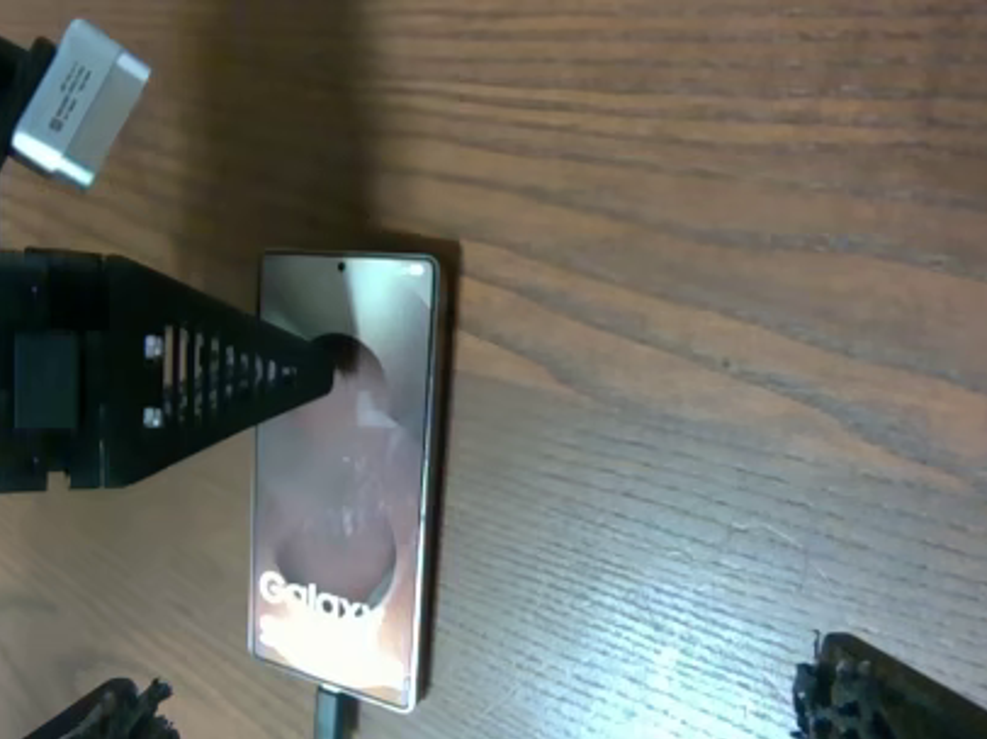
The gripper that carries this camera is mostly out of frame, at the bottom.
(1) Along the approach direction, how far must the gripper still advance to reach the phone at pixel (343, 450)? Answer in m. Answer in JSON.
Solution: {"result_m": 0.187}
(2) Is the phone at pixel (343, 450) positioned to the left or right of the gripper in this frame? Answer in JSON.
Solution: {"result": "left"}
